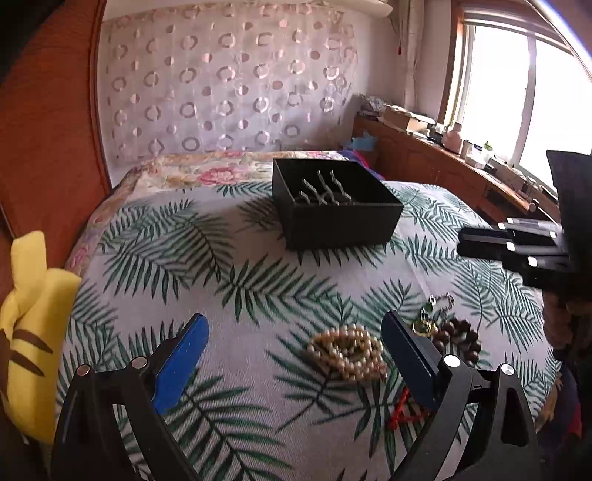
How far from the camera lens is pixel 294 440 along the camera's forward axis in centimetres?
10.7

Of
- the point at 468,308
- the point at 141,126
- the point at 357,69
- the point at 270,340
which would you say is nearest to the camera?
the point at 270,340

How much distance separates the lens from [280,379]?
14.0 centimetres

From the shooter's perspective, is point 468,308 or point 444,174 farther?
point 444,174

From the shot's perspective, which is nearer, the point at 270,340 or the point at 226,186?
the point at 270,340

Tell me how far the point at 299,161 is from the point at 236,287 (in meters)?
0.190

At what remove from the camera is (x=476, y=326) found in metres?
0.176

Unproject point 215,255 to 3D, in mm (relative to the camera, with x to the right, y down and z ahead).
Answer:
(-82, 3, 223)

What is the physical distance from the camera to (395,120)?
152.7cm

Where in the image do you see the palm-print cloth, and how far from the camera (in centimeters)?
[259, 289], 19.7 centimeters

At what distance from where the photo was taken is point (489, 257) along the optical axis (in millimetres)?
133

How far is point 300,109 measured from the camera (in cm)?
178.5

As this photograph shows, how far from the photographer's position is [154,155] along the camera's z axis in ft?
5.322

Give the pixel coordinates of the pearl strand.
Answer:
(346, 352)

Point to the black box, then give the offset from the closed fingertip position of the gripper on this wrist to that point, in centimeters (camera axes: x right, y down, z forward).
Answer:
[335, 207], offset (3.8, -7.6, 7.9)

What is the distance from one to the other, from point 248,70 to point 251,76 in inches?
2.33

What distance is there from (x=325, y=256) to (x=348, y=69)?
2.234 meters

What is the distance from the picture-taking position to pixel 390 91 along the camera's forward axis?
5.673 feet

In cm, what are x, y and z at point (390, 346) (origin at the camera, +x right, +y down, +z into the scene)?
(4.6, 4.6, 9.6)

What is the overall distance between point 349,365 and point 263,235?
16.4 cm
